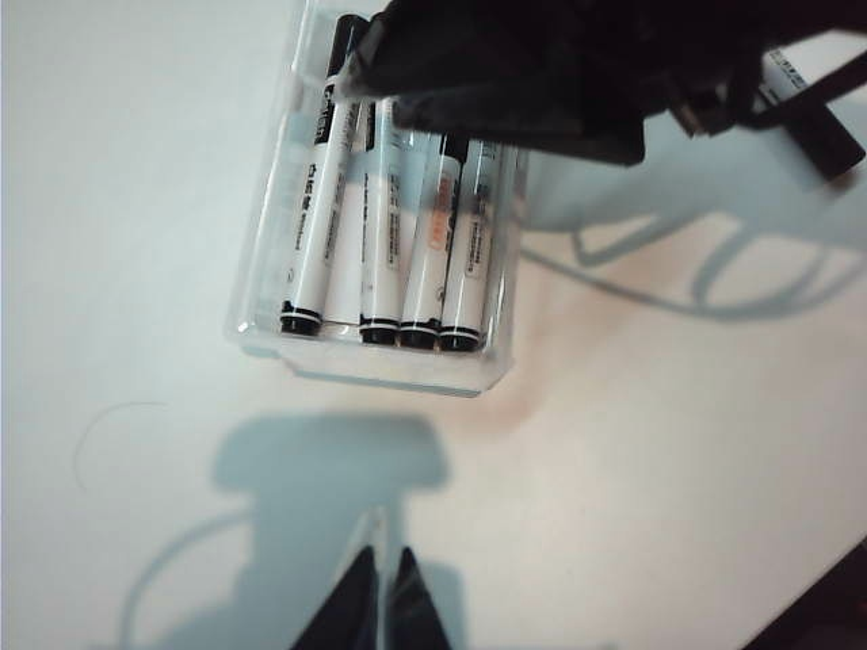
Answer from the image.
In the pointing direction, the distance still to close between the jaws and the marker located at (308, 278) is 0.153 m.
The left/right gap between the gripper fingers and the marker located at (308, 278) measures 0.045 m to the left.
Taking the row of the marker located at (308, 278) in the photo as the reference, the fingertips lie below it.
